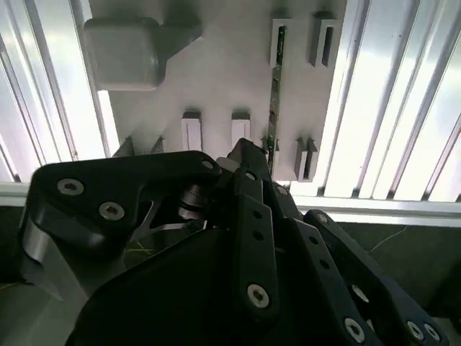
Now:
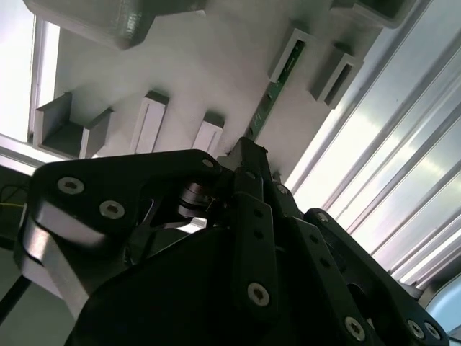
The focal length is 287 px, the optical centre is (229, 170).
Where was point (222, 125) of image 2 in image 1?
[248, 117]
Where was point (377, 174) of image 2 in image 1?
[404, 107]
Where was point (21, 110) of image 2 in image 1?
hidden
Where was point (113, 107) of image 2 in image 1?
[162, 135]
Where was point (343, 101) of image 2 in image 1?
[343, 57]
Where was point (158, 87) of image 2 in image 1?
[190, 107]
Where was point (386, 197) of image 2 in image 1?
[423, 124]
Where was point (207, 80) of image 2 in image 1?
[223, 87]
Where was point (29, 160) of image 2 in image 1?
hidden
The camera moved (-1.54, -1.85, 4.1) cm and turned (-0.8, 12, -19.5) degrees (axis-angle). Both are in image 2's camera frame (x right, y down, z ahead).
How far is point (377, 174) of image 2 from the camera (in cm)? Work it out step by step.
In image 1: (404, 107)
Lens distortion: small
With the camera's turn undone = (404, 107) rotated by (0.8, -12, 19.5) degrees = (341, 156)
Parallax in x = 341 - 377 = -36 px
Pixels from centre = 341 - 229 = 112 px
Depth = (focal length * move right - pixels from centre * move ahead) / parallax = (287 * (-1.54) - 112 * 4.1) / (-36) = (-441.98 - 459.2) / (-36) = -901.18 / (-36) = 25.0 cm
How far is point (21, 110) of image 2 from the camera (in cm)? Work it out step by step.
In image 1: hidden, so can't triangulate
Depth by eye: about 24.4 cm
